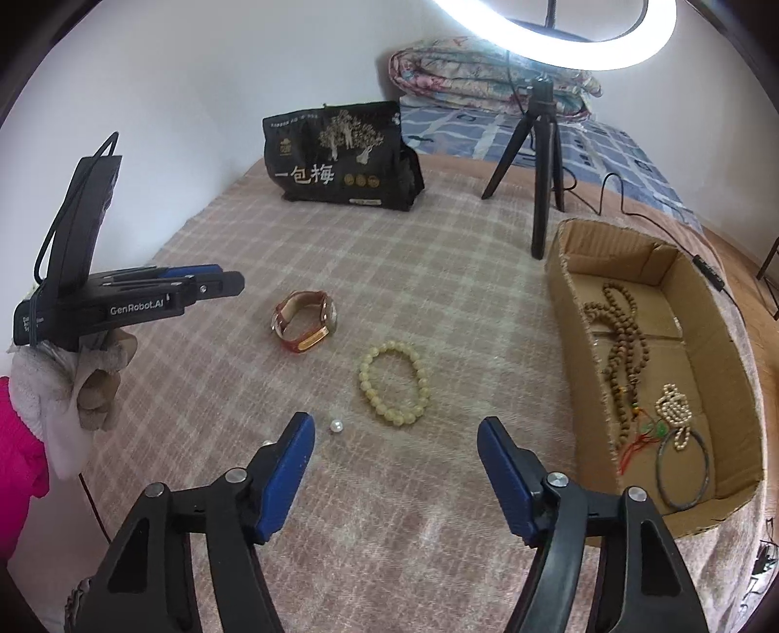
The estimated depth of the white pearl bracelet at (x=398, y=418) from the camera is 201 mm.
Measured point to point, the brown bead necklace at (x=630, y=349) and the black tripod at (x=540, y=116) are 247 mm apart.
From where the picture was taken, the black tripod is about 219 mm away.
